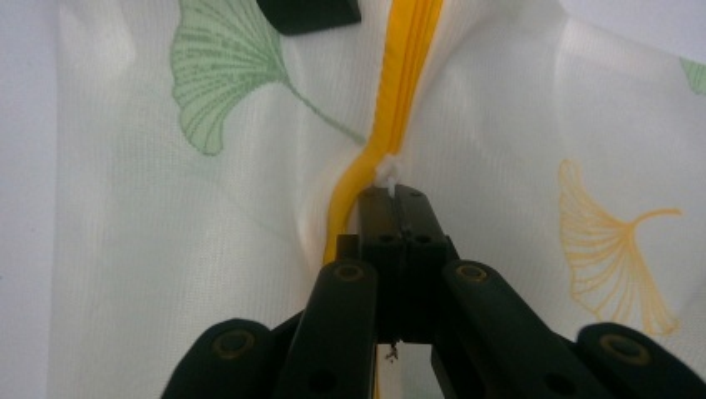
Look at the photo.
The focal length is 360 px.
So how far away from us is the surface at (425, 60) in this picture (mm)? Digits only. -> 110
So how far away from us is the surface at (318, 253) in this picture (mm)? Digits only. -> 105
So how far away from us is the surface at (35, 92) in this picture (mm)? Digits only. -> 110
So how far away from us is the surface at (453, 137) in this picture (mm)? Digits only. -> 117
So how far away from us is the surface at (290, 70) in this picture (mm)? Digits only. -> 119
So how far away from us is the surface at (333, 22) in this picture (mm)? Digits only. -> 117
